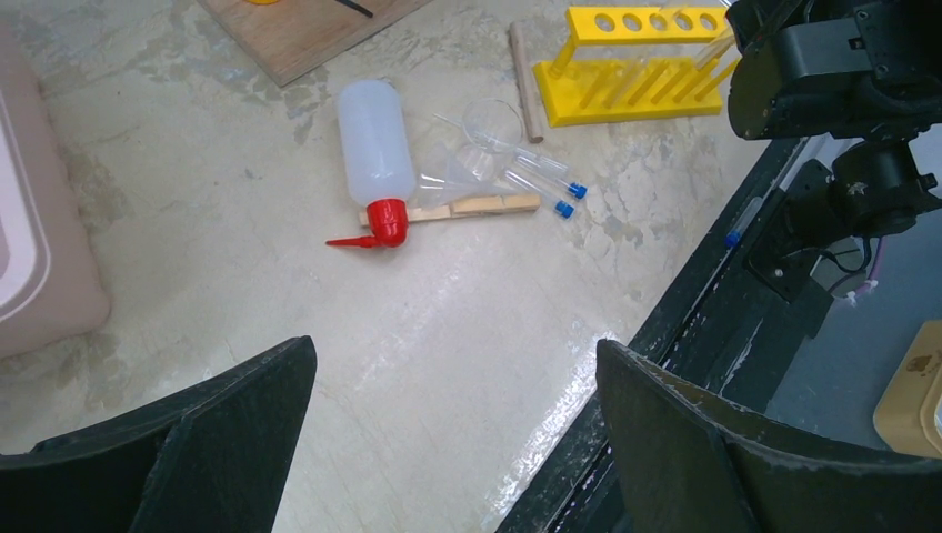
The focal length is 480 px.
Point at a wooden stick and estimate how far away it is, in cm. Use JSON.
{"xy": [518, 47], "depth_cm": 54.1}
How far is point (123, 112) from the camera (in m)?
0.420
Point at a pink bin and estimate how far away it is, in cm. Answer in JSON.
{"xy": [47, 272], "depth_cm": 24.9}
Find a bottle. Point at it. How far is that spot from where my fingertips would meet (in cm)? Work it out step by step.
Where the fingertips would meet: at (453, 348), depth ~ 14.8 cm
Bottle: at (381, 172), depth ~ 40.7 cm
Forward = object depth - fingertip depth = 40.7 - 14.8 = 25.9 cm
Right of the fingertips ~ -7.4 cm
Down from the fingertips ~ -10.6 cm
Total distance = sqrt(forward**2 + right**2 + down**2) = sqrt(25.9**2 + (-7.4)**2 + (-10.6)**2) = 28.9 cm
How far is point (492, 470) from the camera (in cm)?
40.9
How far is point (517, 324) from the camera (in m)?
0.453
